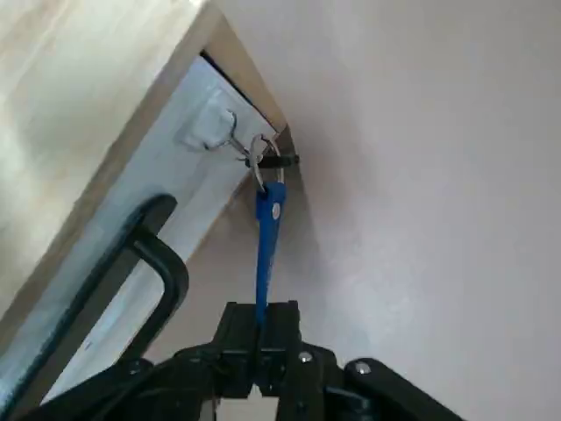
Looking at this photo, what's the depth of point <170, 180>? Report lengths in inches. Roughly is fine. Answer in JSON.
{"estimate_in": 6}
Can you tell how far point <343, 302> is from the camera? Report lengths in inches. Roughly is fine. Answer in JSON.
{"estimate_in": 12}
Can you tell how far point <378, 77> is from the camera? Report lengths in inches. Roughly is fine. Answer in JSON.
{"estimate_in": 11}
Roughly how far is point <117, 196> from point <269, 296> in the actual scene? Report lengths in inches. Roughly is fine. Answer in JSON.
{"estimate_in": 8}
Relative to the camera, is point <244, 392> nearer than point <269, 296>? Answer in JSON.
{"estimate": true}
